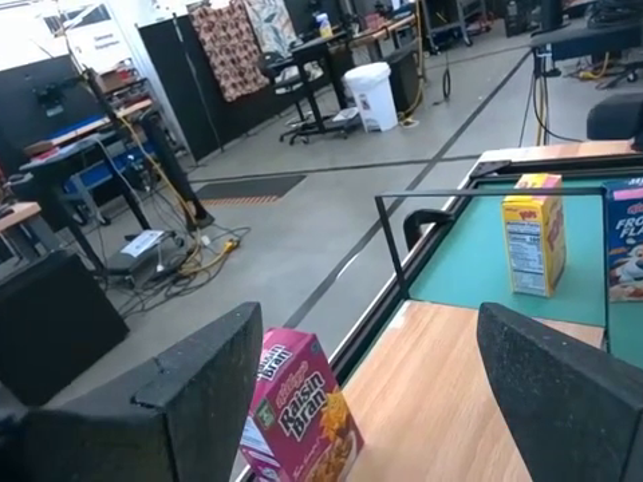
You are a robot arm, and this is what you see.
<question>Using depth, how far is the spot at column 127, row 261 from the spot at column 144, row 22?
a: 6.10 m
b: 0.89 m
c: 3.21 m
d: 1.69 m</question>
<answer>c</answer>
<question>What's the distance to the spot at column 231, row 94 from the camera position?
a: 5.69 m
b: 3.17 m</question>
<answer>a</answer>
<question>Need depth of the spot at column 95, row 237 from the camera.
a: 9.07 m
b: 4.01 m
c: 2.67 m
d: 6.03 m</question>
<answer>b</answer>
